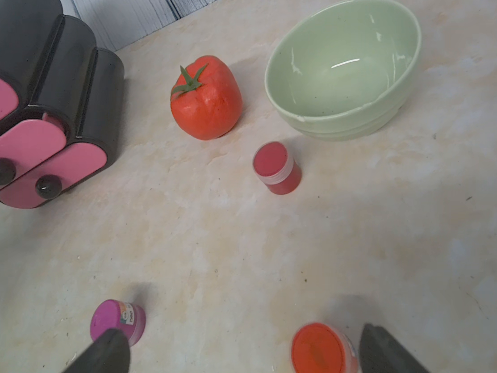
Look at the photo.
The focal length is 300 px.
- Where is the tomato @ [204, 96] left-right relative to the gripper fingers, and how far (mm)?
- 41 mm to the left.
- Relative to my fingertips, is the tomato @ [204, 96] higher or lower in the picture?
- Higher.
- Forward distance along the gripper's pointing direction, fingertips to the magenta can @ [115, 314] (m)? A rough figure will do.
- 0.10 m.
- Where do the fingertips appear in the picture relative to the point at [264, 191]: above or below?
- Below.
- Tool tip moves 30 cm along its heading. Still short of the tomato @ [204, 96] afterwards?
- No.
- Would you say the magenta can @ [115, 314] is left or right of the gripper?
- Left.
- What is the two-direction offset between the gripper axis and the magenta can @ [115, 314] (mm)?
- 108 mm to the left; 127 mm down.
